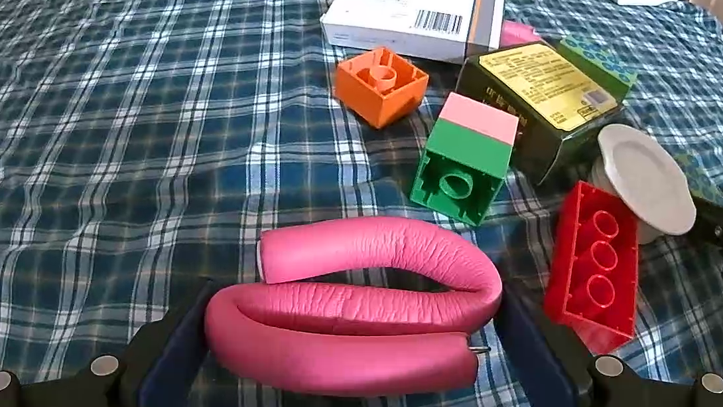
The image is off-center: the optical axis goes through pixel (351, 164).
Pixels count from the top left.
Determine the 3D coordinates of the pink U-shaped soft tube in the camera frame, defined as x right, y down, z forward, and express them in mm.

(-17, 39, 91)

